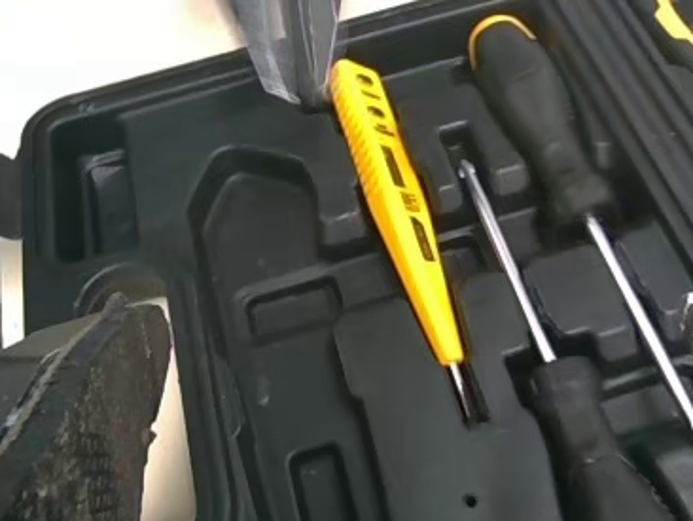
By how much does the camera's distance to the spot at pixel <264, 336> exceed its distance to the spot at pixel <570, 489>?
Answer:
1.5 in
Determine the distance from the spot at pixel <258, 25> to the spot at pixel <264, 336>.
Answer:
3.4 in
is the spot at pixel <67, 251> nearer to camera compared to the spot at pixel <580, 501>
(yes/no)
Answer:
no
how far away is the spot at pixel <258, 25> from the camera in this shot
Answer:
7.5 in
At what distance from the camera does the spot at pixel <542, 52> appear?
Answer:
9.4 in
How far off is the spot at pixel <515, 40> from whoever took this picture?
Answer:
9.5 in
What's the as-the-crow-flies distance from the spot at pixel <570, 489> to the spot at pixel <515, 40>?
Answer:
5.7 in
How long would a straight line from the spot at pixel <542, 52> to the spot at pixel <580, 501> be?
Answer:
5.6 in
